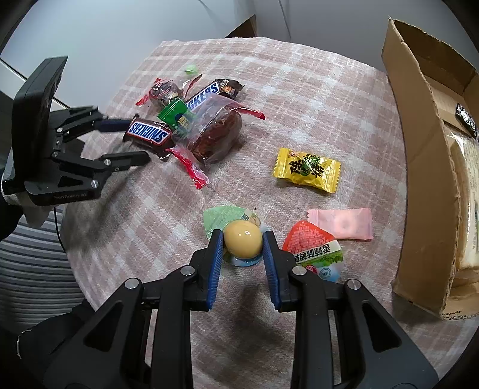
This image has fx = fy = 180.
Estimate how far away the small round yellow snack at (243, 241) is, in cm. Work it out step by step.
Real size ≈ 2.6 cm
Opposite edges: (241, 219), (245, 259)
Apparent size = sqrt((245 - 241)^2 + (259 - 219)^2) = 40 px
Depth = focal length * real size / apparent size = 180 * 2.6 / 40 = 11.7 cm
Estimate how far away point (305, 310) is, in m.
0.053
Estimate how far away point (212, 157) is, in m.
0.141
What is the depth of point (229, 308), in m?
0.117
